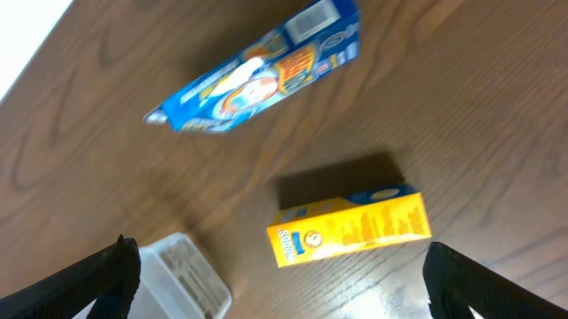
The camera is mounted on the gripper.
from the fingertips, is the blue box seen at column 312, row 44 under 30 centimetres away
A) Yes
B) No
A

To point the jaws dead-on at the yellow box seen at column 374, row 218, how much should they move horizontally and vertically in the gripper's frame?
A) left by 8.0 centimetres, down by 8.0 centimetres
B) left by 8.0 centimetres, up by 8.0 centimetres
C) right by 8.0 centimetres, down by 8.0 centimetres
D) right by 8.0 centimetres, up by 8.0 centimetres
C

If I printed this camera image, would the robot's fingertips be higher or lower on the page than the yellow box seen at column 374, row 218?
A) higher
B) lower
B

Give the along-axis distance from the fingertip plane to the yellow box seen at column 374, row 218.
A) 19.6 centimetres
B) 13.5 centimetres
B

